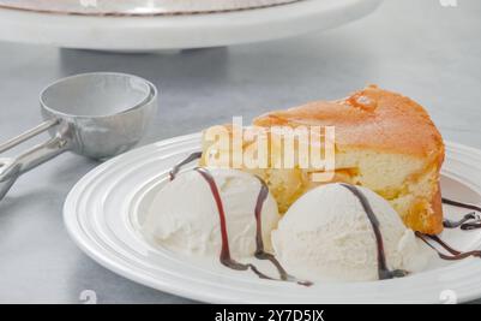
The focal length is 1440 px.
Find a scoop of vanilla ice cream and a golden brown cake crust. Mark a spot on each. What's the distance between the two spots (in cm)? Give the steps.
Scoop of vanilla ice cream: at (343, 237), depth ≈ 55.2 cm
Golden brown cake crust: at (373, 122), depth ≈ 60.7 cm
Offset across the image ≈ 4.8 cm
Depth offset = 60.7 - 55.2 = 5.5 cm
Straight-line distance = sqrt(offset across the image^2 + depth offset^2) = sqrt(4.8^2 + 5.5^2) = 7.3 cm
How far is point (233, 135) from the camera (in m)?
0.601
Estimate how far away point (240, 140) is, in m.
0.597
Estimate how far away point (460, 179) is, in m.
0.624
